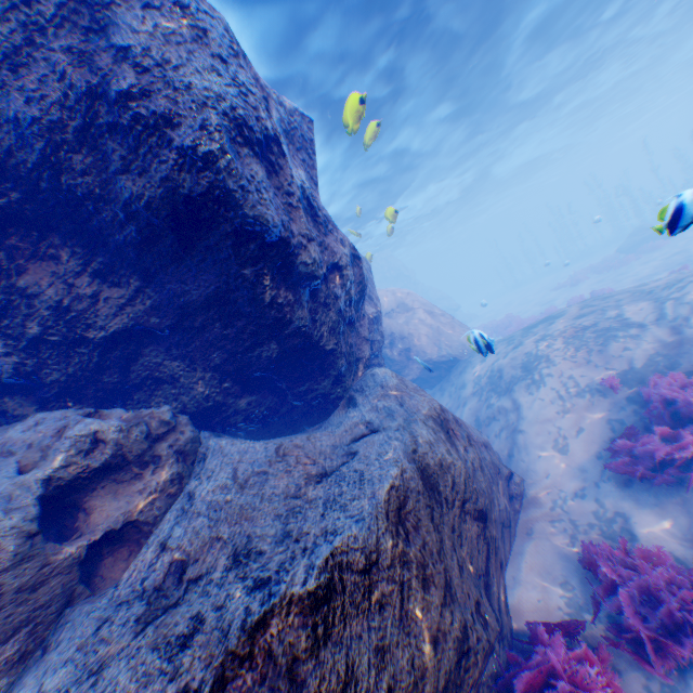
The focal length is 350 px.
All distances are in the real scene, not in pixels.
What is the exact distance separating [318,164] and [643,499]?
16959 mm

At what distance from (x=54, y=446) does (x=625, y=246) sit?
117 feet

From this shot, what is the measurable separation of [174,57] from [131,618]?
5.12 metres

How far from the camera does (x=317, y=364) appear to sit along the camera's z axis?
5.91 meters

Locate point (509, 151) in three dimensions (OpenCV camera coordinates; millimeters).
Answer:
(14521, -17415, 30875)

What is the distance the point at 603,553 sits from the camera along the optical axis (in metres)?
4.80

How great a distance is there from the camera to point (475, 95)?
18.2 meters

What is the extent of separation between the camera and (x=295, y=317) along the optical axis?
197 inches

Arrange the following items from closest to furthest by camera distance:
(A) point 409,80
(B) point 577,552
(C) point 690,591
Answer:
1. (C) point 690,591
2. (B) point 577,552
3. (A) point 409,80

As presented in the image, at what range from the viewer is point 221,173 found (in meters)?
3.67

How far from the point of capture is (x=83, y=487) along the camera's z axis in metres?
3.78

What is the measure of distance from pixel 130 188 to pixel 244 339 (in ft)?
7.36

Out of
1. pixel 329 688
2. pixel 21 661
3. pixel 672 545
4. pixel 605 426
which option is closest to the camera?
pixel 329 688

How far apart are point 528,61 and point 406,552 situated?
23.5m

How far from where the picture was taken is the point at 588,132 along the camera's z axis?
131 ft

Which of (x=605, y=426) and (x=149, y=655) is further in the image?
(x=605, y=426)

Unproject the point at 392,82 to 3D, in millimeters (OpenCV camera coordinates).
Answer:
(1824, -10451, 13734)

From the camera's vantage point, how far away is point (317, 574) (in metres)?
2.30

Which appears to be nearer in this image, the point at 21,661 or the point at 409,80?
the point at 21,661

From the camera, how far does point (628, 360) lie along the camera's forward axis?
24.3 feet

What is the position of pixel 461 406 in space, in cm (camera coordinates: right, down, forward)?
(376, 196, 1130)

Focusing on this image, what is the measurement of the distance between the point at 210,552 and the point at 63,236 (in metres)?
3.80

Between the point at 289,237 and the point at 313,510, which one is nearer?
the point at 313,510
